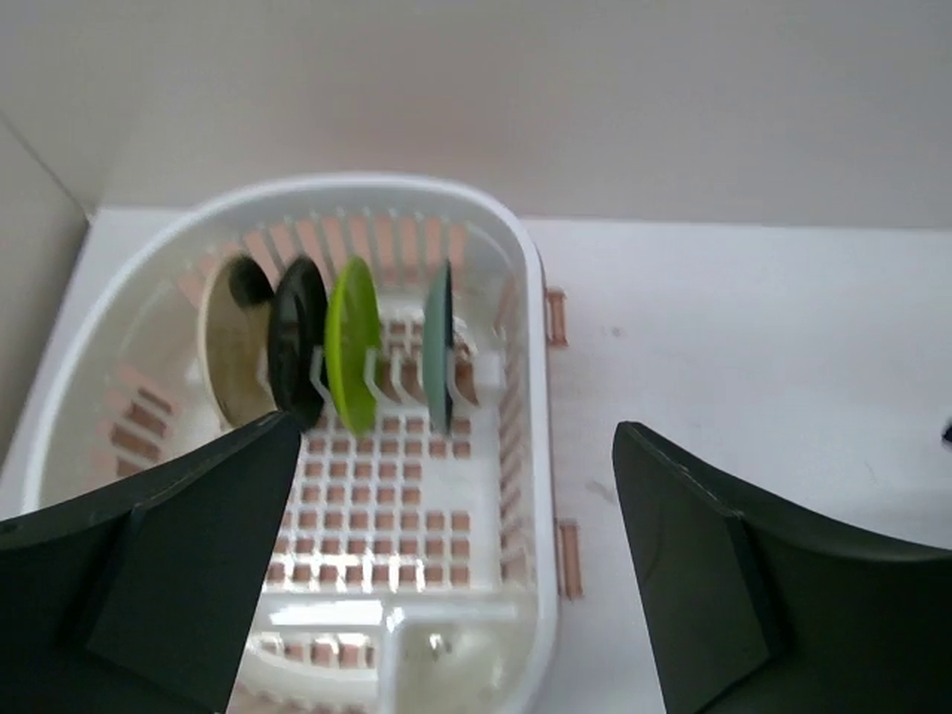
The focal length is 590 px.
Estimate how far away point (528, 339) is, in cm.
41.2
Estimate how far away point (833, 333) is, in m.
0.609
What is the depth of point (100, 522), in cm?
7.7
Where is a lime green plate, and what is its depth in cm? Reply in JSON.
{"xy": [351, 335], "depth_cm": 45.3}
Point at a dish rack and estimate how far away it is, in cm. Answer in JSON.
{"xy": [454, 613], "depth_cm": 38.1}
